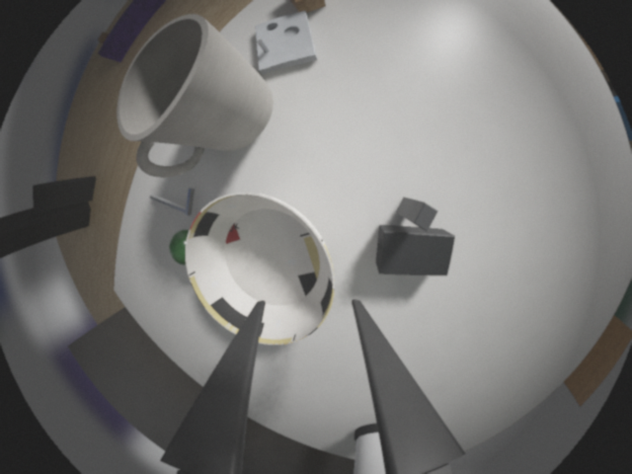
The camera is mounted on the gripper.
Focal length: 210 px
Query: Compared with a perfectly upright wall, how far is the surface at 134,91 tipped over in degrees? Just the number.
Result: 1
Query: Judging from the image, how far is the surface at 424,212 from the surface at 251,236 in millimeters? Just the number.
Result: 152
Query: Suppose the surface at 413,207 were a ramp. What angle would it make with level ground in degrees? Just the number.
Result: 90
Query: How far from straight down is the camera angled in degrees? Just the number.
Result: 17
